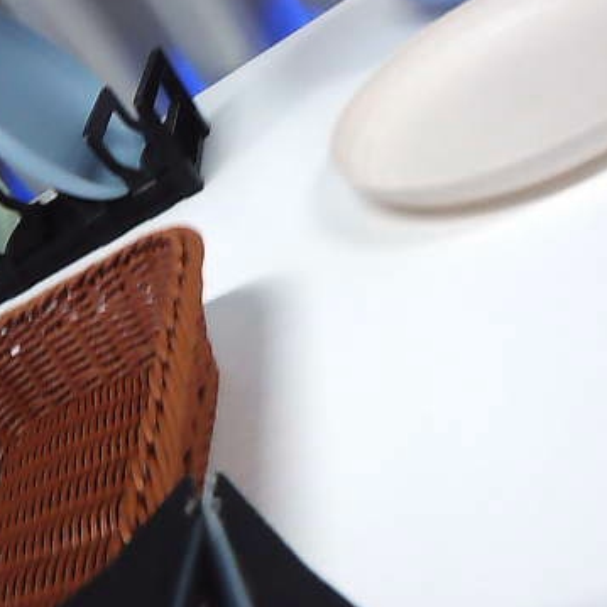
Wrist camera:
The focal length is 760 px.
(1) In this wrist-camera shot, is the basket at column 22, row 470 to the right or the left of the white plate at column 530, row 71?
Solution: Left
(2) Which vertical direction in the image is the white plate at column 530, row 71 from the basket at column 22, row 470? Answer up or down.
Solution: Up
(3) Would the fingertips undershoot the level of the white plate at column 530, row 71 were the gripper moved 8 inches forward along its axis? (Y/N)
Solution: Y
